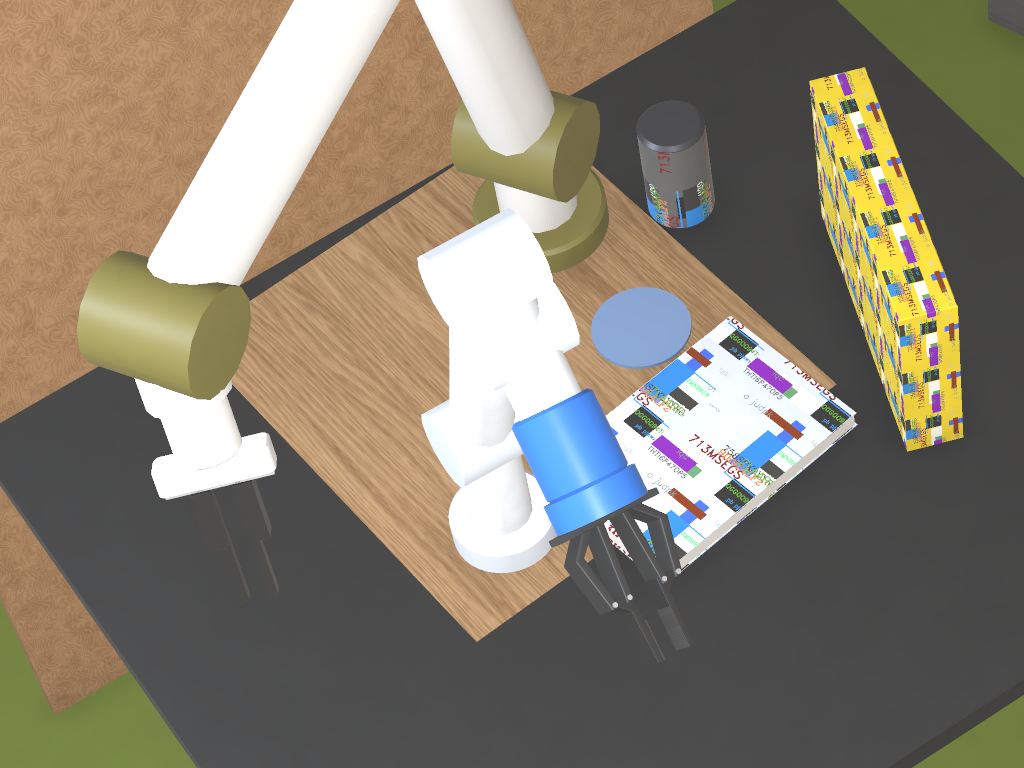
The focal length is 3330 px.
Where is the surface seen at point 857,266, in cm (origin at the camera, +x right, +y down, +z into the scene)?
(32.0, -10.9, 308.6)

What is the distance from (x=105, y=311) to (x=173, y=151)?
685 mm

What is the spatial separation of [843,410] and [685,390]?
0.15 metres

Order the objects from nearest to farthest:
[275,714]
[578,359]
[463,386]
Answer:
[463,386]
[275,714]
[578,359]

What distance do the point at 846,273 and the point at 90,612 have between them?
2.569ft

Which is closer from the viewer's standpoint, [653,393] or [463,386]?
[463,386]

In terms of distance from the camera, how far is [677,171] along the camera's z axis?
319.0 cm

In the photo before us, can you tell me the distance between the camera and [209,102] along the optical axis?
3413 mm

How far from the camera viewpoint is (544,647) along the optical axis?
9.809 ft

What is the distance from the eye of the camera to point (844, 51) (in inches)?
132.91

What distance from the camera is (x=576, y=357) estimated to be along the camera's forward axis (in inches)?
125.33

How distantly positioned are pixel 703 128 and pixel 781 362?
24.1 cm

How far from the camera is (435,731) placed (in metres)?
2.95

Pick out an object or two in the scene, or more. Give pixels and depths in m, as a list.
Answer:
- coaster [641,328]: 3.189 m
- box [888,259]: 2.954 m

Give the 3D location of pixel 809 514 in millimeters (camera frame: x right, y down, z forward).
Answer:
(272, 119, 3039)

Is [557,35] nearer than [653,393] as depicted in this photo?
No

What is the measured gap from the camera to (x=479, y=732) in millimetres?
2945

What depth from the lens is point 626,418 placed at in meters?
3.11
